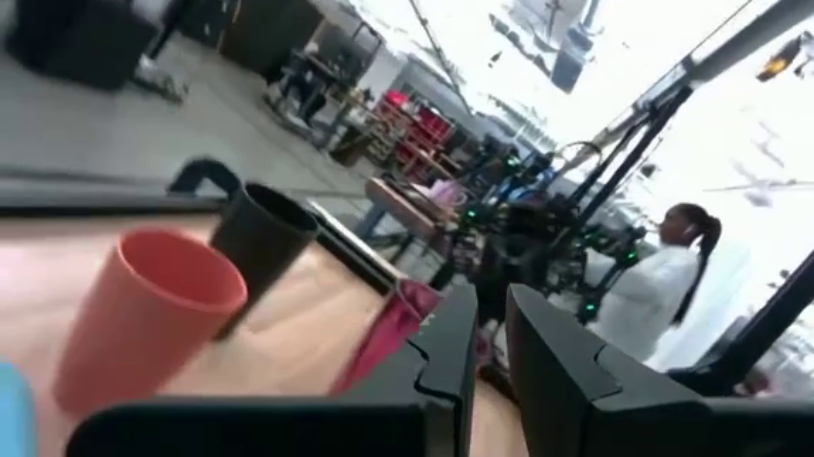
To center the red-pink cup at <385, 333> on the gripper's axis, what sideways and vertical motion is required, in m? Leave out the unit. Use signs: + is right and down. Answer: (-0.060, 0.122)
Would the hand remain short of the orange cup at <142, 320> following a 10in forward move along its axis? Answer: nope
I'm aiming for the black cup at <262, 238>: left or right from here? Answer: left
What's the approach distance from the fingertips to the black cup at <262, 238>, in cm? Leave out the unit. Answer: 24.7
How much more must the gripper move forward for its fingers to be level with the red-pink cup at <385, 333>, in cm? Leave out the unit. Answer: 17.8
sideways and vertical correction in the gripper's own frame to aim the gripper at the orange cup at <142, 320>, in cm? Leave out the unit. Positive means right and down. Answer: (-18.0, 7.5)
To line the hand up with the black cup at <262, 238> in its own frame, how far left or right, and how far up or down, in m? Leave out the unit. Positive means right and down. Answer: (-0.167, 0.079)
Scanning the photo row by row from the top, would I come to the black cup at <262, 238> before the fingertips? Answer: yep
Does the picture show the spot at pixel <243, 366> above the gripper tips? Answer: nope
